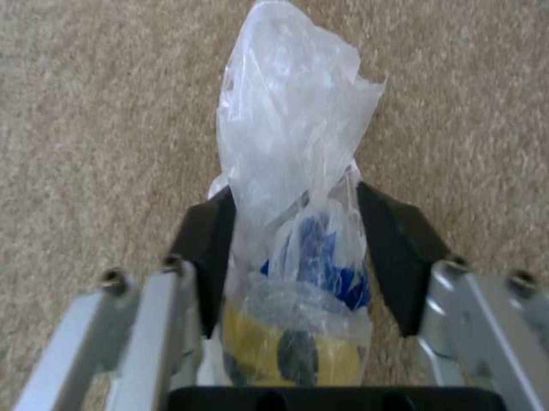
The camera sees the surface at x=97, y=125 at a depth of 6.7 inches.
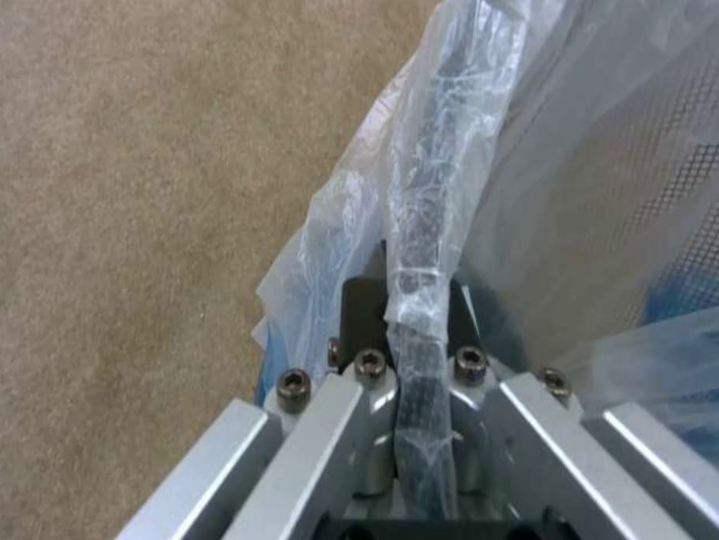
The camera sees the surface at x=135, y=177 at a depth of 16.2 inches.
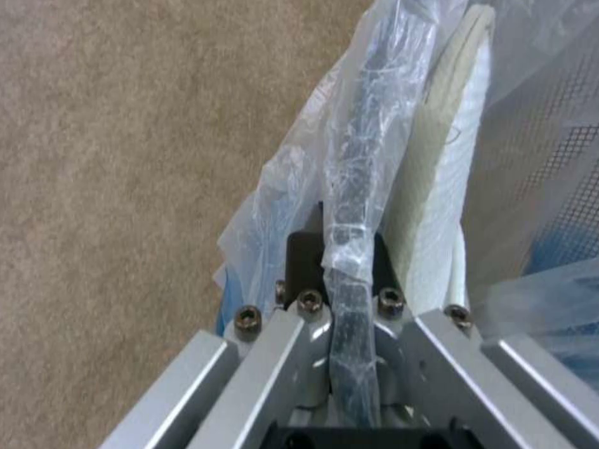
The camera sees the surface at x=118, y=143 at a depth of 14.2 inches.
